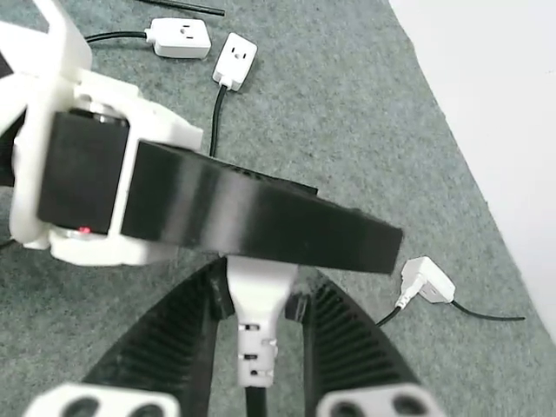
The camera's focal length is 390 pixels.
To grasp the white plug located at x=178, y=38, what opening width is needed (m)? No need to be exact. ~0.03 m.
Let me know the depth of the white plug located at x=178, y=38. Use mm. ~352 mm.
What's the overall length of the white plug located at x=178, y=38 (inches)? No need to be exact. ~2 in.
